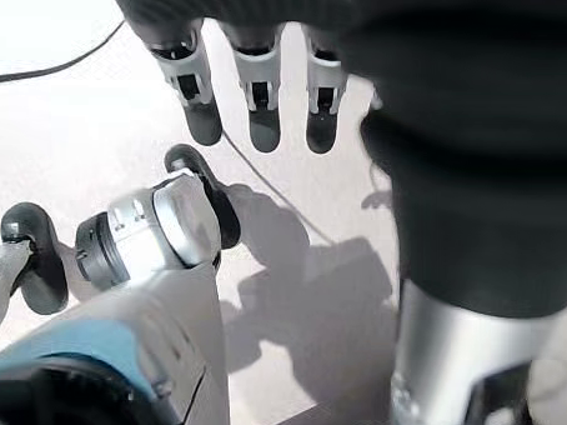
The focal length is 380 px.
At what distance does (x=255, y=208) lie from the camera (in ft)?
2.339

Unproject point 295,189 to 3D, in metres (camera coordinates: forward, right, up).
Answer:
(0.708, 0.020, 0.043)

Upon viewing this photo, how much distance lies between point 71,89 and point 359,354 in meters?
0.678

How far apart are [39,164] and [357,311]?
60.9 centimetres

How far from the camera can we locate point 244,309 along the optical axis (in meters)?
0.728

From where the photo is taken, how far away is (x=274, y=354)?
73.2 cm

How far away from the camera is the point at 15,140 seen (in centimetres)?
64.1

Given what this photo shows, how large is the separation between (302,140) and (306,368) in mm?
436

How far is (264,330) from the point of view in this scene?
73.0 centimetres

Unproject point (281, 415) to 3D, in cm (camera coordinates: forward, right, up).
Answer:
(73.9, -0.5, -40.9)

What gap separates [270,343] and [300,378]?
0.093 metres

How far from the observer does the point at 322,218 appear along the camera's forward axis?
71.1 cm

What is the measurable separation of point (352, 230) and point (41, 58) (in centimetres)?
57.7

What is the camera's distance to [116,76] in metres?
0.637

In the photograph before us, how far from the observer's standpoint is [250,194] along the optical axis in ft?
2.331

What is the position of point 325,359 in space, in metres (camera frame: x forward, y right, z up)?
(0.728, 0.081, -0.288)

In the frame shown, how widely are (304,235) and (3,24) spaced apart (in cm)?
57.4

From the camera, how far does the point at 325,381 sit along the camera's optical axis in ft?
2.399
